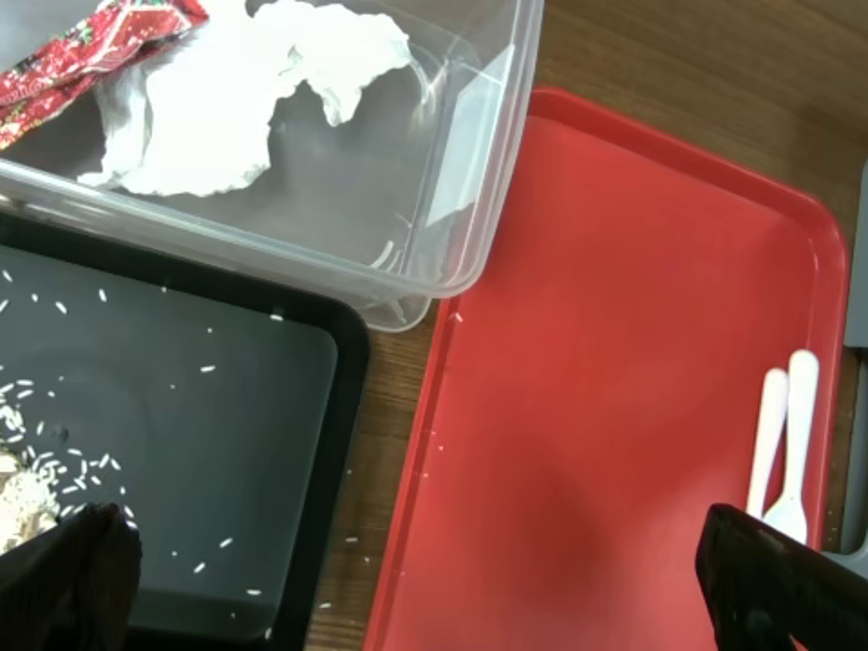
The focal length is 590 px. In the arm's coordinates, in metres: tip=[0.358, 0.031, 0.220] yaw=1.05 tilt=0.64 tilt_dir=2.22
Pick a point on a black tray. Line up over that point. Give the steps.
Black tray: pixel (226, 443)
Where the gripper would land: (298, 441)
Offset right in the picture: about -0.036 m
Offset up in the picture: about -0.001 m
Picture right, in the arm's axes = (cos(yaw), sin(yaw)) = (cos(1.05), sin(1.05)) = (0.498, 0.867)
Picture up, in the arm's axes = (-sin(yaw), cos(yaw)) = (-0.867, 0.498)
Move = offset right * picture right + offset up * picture up = -0.036 * (0.498, 0.867) + (-0.001) * (-0.867, 0.498) = (-0.017, -0.032) m
Goal = tip + move = (0.358, 0.031) + (-0.017, -0.032) = (0.341, -0.001) m
Length of the move = sqrt((-0.017)^2 + (-0.032)^2) = 0.036 m
Lined up already (within 0.02 m)? 0.036 >= 0.02, so no
